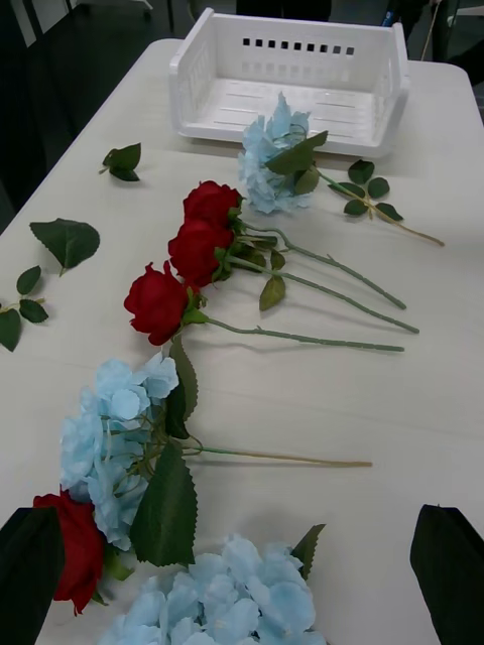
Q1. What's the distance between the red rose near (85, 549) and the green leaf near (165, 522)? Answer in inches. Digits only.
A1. 2.4

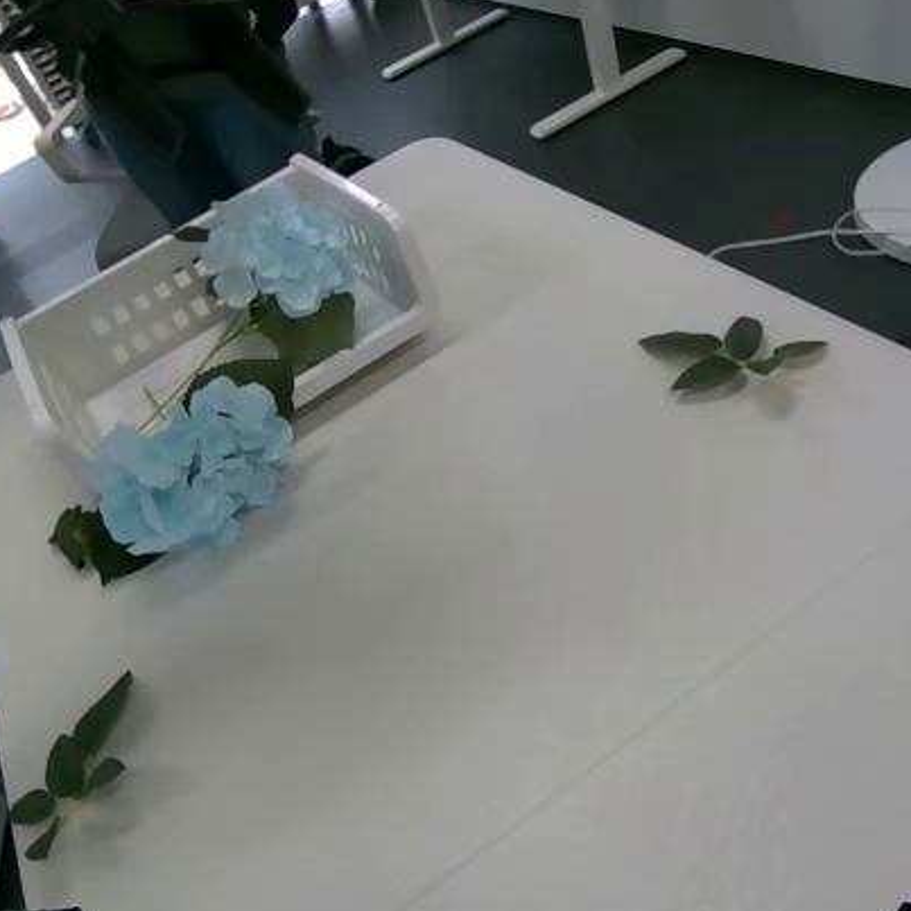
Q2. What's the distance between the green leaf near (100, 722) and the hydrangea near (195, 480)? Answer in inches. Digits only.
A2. 7.8

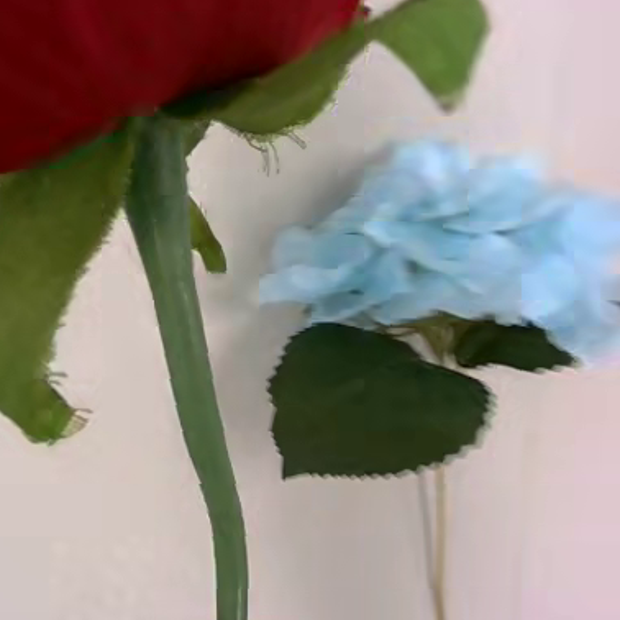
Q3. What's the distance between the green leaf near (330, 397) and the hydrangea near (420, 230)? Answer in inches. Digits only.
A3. 3.0

